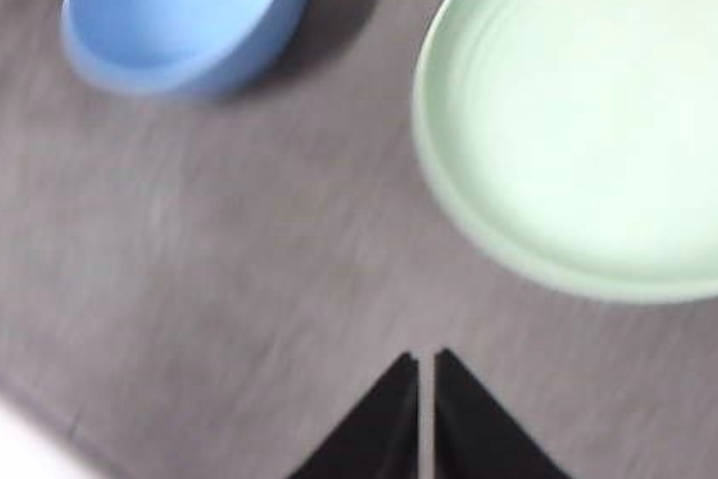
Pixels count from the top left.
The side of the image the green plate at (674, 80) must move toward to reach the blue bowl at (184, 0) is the left.
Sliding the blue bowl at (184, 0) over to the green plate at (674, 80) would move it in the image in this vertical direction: down.
